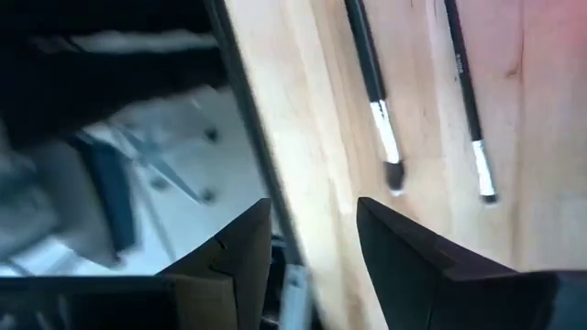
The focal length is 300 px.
Estimate depth: point <573, 61>. Use a full sentence. The camera sees point <573, 61> at a depth of 15.4cm.
Estimate depth: point <246, 31>. Use a full sentence. The camera sees point <246, 31> at a depth of 23.4cm.
Estimate depth: point <470, 101>. Use a full sentence. The camera sees point <470, 101> at a depth of 18.2cm.
Estimate depth: point <302, 78>. Use a full sentence. The camera sees point <302, 78> at a depth of 22.9cm.
Estimate depth: point <530, 39>. Use a full sentence. The camera sees point <530, 39> at a depth of 15.8cm.
Estimate depth: point <459, 27>. Use a full sentence. The camera sees point <459, 27> at a depth of 17.0cm.
I'd like the distance from the camera to point <237, 21>. Use a full sentence. Measured from the camera, point <237, 21> is 23.4cm away.
Please determine how far apart point <302, 78> and point <459, 27> are. Use a full sentence. Going straight from point <302, 78> to point <459, 27> covers 10.7cm.
